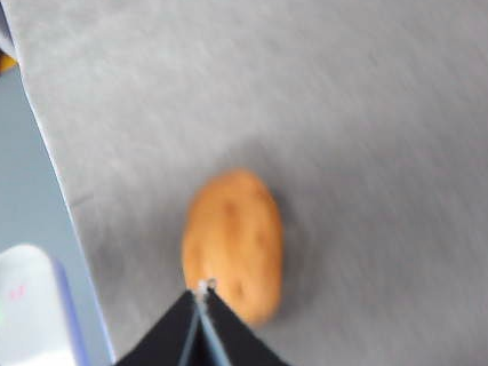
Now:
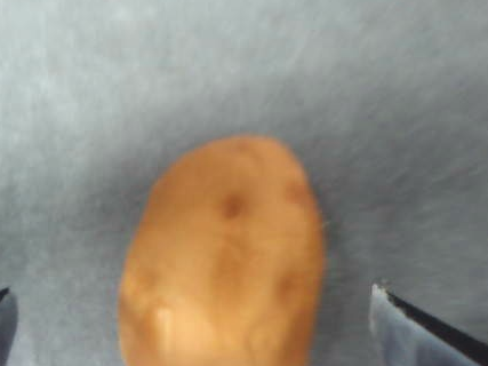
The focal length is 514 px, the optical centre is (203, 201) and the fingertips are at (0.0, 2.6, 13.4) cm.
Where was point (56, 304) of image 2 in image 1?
[146, 285]
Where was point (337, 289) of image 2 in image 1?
[299, 246]
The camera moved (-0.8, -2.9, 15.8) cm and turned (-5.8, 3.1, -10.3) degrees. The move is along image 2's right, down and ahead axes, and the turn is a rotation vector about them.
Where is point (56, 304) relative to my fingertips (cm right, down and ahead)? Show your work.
In image 1: (146, 285)
Lens distortion: small
With the camera's turn undone = (146, 285) rotated by (5.8, -3.1, 10.3) degrees = (109, 219)
Disparity in y = 219 − 304 = -85 px
Pixels from centre = 219 − 201 = 18 px
Depth = (focal length × move down − pixels from centre × move ahead) / disparity = (514 × (-2.9) − 18 × 15.8) / (-85) = (-1490.6 − 284.4) / (-85) = -1775 / (-85) = 20.9 cm
Right of the camera = (x − centre x) × depth / focal length = (56 − 203) × 20.9 / 514 = -6.0 cm
Down from the camera = (y − centre y) × depth / focal length = (304 − 201) × 20.9 / 514 = 4.2 cm
Offset = (right, down, depth) − fingertips = (-6.0, 4.2, 20.9) − (0.0, 2.6, 13.4) = (-6.0, 1.6, 7.5) cm
Between the fingers? no
